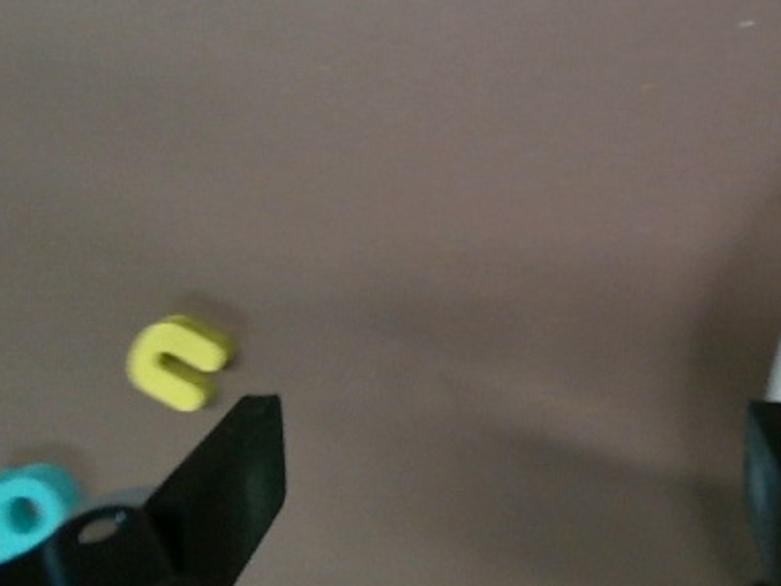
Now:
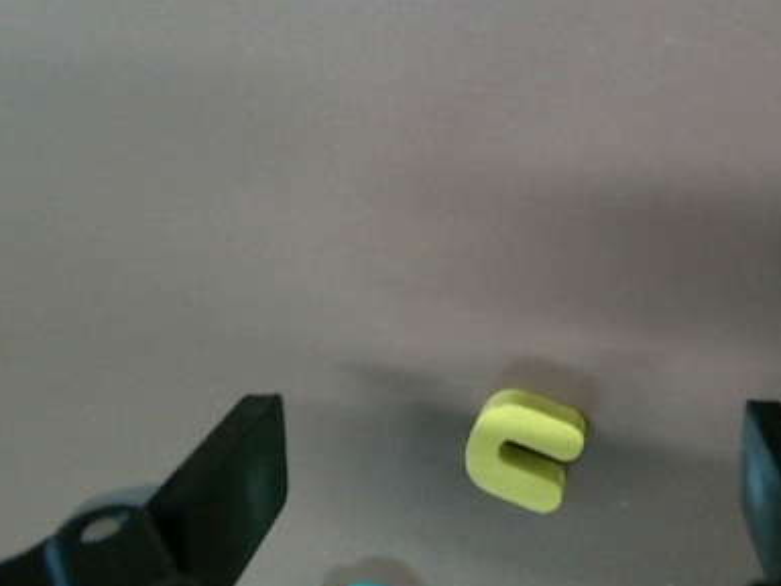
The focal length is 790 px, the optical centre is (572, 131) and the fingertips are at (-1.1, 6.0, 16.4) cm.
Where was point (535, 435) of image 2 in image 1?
[188, 350]
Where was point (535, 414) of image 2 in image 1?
[193, 334]
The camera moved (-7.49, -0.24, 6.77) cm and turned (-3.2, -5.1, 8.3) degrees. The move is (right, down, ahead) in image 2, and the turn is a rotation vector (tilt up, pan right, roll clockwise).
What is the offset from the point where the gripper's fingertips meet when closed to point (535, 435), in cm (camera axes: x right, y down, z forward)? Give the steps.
In image 1: (188, 350)
Lens distortion: small
Corrected for the turn = (188, 350) rotated by (3.2, 5.1, -8.3) degrees = (306, 342)
Parallax in x = 306 - 535 = -229 px
Pixels from centre = 306 - 572 = -266 px
Depth = (focal length × move right - pixels from centre × move ahead) / parallax = (790 × (-7.49) - (-266) × 6.77) / (-229) = (-5917.1 - (-1800.82)) / (-229) = -4116.28 / (-229) = 18.0 cm
Right of the camera = (x - centre x) × depth / focal length = (535 - 572) × 18.0 / 790 = -0.8 cm
Down from the camera = (y - centre y) × depth / focal length = (435 - 131) × 18.0 / 790 = 6.9 cm
Offset = (right, down, depth) - fingertips = (-0.8, 6.9, 18.0) - (-1.1, 6.0, 16.4) = (0.3, 0.9, 1.6) cm
Between the fingers? maybe
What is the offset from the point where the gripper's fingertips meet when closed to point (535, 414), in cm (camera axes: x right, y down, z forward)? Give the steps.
In image 1: (193, 334)
Lens distortion: small
Corrected for the turn = (193, 334) rotated by (3.2, 5.1, -8.3) degrees = (309, 326)
Parallax in x = 309 - 535 = -226 px
Pixels from centre = 309 - 572 = -263 px
Depth = (focal length × move right - pixels from centre × move ahead) / parallax = (790 × (-7.49) - (-263) × 6.77) / (-226) = (-5917.1 - (-1780.51)) / (-226) = -4136.59 / (-226) = 18.3 cm
Right of the camera = (x - centre x) × depth / focal length = (535 - 572) × 18.3 / 790 = -0.9 cm
Down from the camera = (y - centre y) × depth / focal length = (414 - 131) × 18.3 / 790 = 6.6 cm
Offset = (right, down, depth) - fingertips = (-0.9, 6.6, 18.3) - (-1.1, 6.0, 16.4) = (0.2, 0.6, 1.9) cm
Between the fingers? no
